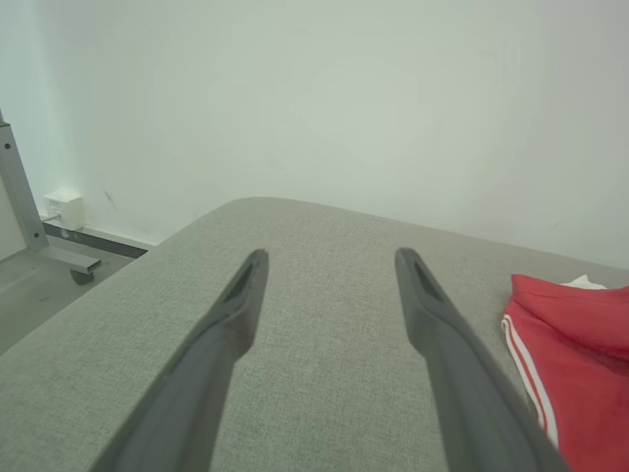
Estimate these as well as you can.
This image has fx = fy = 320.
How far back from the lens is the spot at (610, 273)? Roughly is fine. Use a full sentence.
The distance from the camera to the spot at (610, 273) comes out to 41 cm.
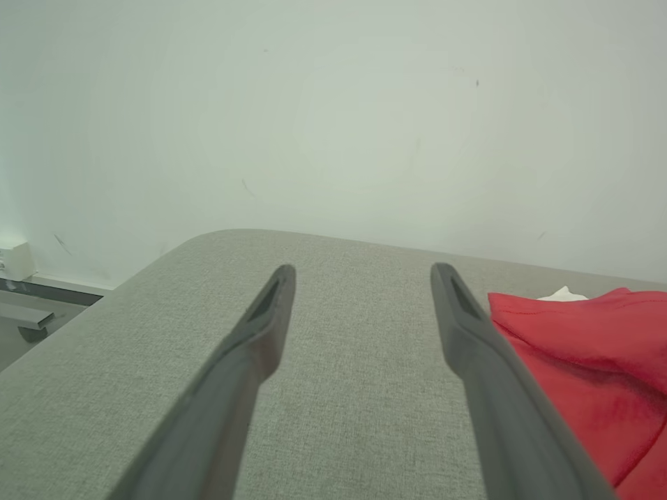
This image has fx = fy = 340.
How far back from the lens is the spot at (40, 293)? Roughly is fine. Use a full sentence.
The distance from the camera to the spot at (40, 293) comes out to 88 cm.
